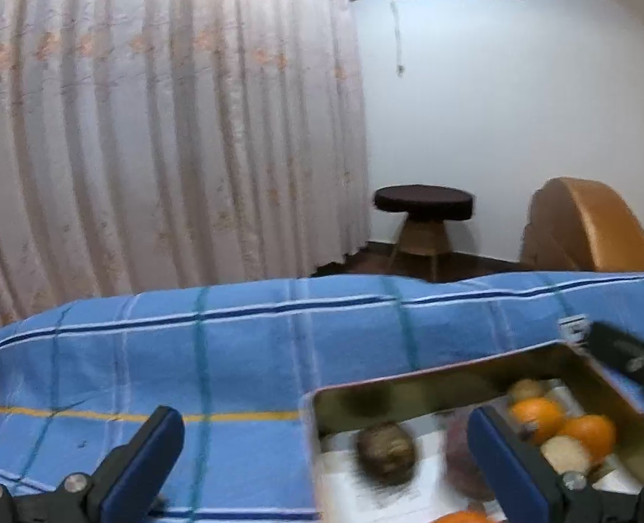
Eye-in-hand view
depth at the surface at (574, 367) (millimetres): 191
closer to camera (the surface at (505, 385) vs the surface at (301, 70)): surface at (505, 385)
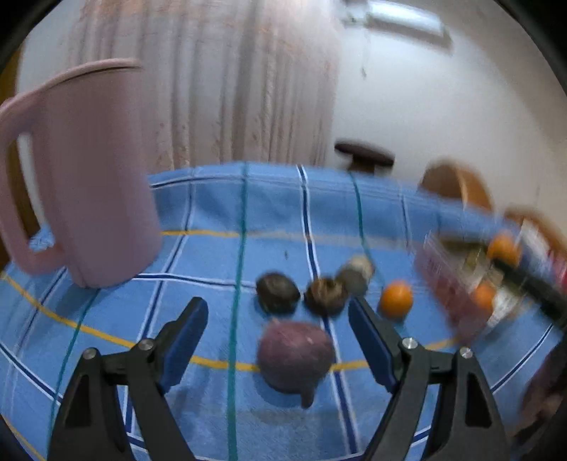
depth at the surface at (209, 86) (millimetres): 808
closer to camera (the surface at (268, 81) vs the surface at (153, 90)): surface at (153, 90)
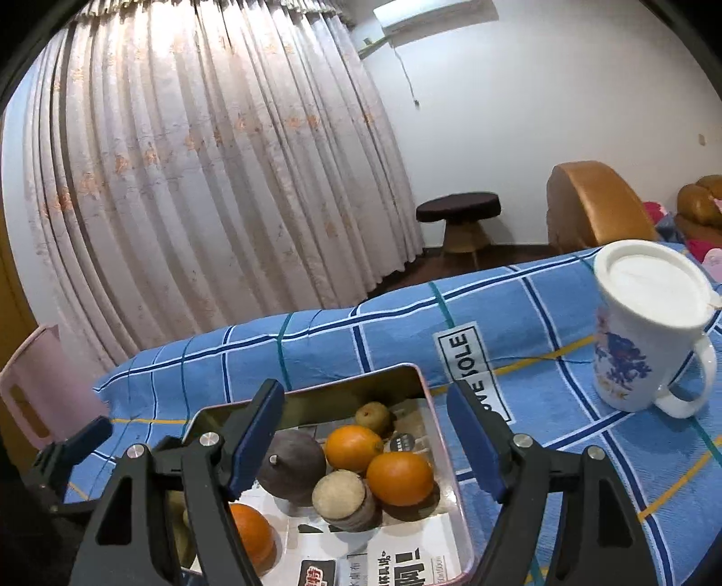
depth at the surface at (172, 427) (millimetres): 256
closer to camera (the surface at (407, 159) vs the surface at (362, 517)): surface at (362, 517)
